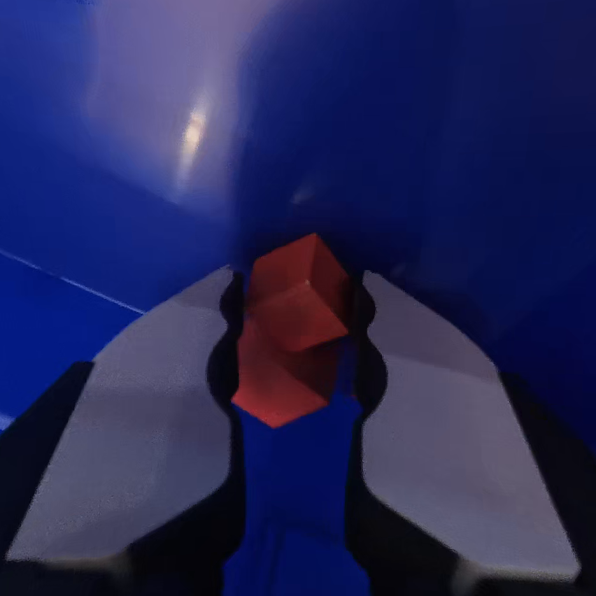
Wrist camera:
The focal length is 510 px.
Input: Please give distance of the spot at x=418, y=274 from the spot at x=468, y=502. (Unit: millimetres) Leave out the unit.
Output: 81
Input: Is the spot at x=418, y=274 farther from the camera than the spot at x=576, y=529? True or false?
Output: True.
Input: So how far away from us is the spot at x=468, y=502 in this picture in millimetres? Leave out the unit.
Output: 69
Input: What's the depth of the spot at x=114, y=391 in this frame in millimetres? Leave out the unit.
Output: 86
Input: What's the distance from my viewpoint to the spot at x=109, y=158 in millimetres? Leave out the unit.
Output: 134
